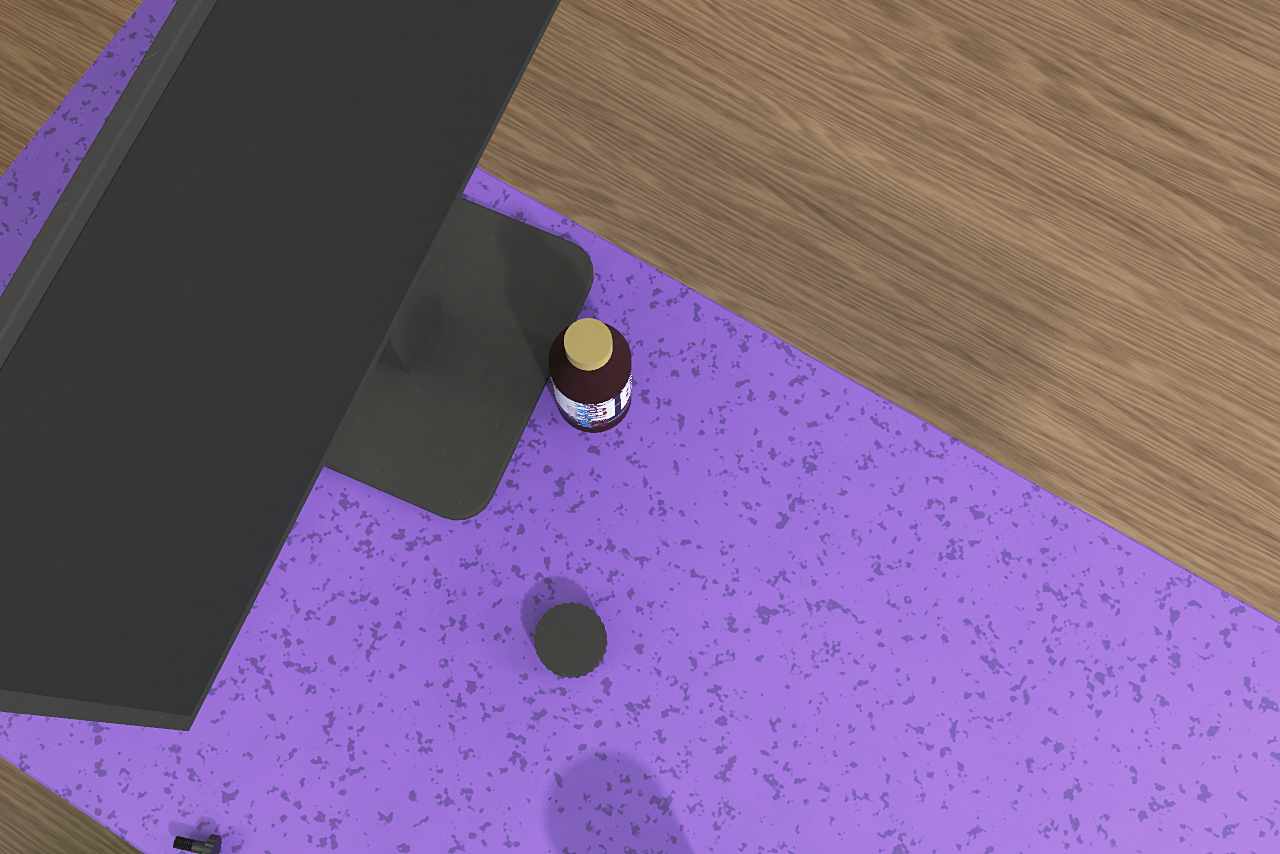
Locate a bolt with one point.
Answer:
[199, 845]

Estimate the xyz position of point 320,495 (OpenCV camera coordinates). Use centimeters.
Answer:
(-22.2, 4.7, 89.9)

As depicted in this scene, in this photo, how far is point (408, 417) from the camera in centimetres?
90.4

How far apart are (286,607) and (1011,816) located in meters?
0.501

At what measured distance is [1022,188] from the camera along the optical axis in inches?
76.18

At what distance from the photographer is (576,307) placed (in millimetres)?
926

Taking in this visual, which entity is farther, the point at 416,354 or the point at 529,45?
the point at 416,354

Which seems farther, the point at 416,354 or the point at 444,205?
the point at 416,354

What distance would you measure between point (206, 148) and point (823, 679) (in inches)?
21.41

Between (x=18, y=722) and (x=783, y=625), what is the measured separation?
51.2cm

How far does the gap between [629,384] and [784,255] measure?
1.089m

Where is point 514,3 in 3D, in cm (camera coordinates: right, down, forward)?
(-7.5, -25.5, 78.0)

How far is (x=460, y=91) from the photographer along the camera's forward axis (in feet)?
2.463

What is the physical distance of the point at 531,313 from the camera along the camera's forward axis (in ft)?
3.032

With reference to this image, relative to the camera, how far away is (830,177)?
193.8cm

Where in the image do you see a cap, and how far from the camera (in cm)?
[570,640], 85.1 cm

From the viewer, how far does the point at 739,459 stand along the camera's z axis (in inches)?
35.72

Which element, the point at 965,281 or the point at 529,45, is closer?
the point at 529,45

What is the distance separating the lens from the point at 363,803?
2.775 ft
